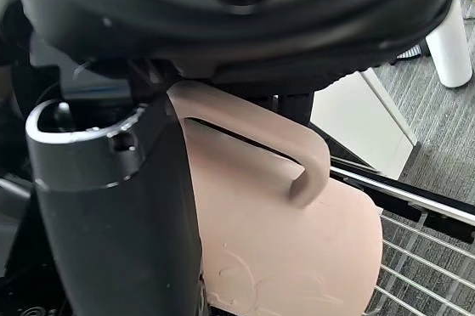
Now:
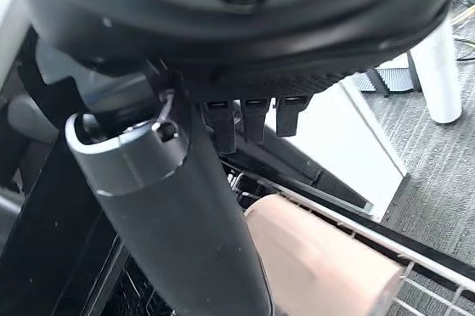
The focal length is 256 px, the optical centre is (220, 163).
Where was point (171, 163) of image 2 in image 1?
moved
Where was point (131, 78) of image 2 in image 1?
moved
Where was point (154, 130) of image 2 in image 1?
moved
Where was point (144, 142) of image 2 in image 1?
moved
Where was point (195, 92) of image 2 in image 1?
on the gripper
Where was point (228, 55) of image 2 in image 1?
on the gripper
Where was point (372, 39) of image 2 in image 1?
on the gripper
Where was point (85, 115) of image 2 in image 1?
on the gripper
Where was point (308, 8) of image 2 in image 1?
on the gripper
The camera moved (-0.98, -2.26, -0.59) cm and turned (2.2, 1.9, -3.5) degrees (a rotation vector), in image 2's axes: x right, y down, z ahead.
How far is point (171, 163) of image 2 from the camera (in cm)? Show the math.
In image 1: it moved, so can't triangulate
Depth by eye ≈ 6.6 cm
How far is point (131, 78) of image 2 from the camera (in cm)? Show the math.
In image 1: it moved, so can't triangulate
Depth by eye ≈ 6.1 cm
